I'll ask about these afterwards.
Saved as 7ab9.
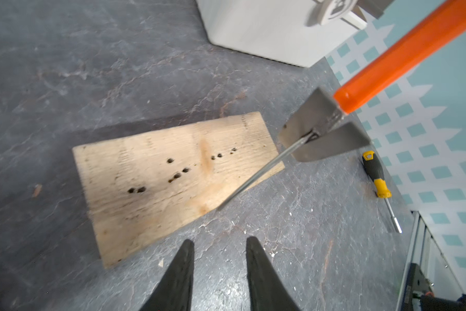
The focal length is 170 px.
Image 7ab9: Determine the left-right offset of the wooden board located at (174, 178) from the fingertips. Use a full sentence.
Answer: Compared with the fingertips, the wooden board located at (174, 178) sits off to the side by 39 mm to the left.
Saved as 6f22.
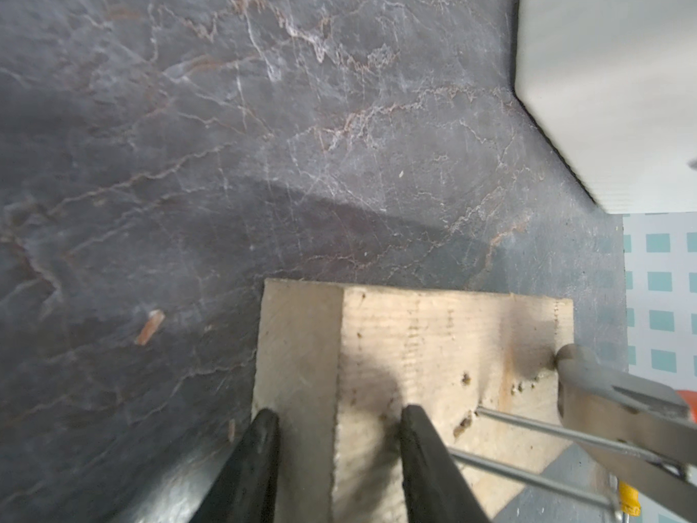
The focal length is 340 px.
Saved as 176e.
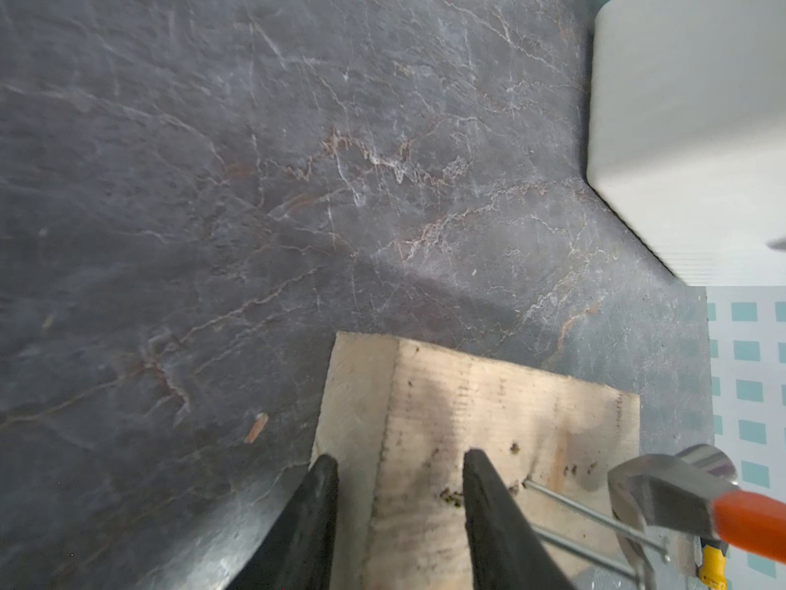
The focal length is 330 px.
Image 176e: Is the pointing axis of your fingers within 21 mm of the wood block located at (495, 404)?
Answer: No.
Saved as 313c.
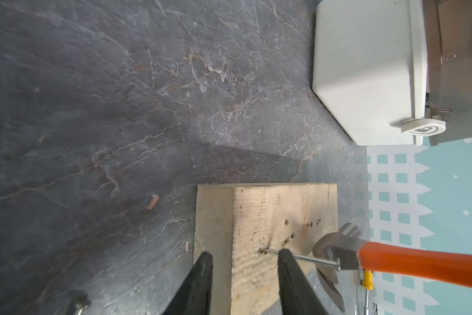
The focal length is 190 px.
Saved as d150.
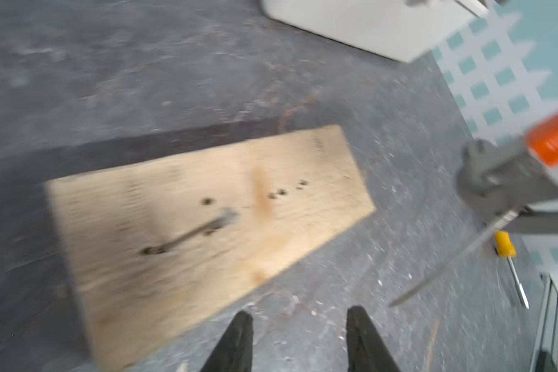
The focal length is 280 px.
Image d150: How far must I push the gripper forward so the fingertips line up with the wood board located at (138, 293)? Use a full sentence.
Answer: For the fingertips to be even with the wood board located at (138, 293), the arm must advance 23 mm.
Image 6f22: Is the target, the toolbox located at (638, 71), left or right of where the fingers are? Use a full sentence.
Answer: Compared with the jaws, the toolbox located at (638, 71) is off to the right.
